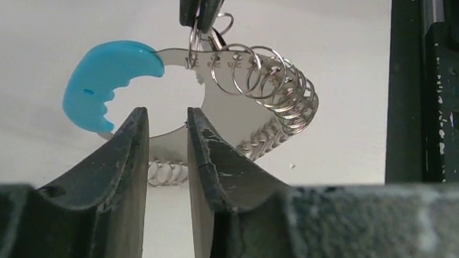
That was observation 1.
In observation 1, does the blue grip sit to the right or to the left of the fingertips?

Left.

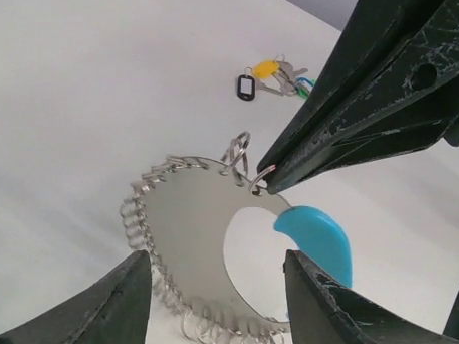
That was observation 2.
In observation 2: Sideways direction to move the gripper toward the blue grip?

Right.

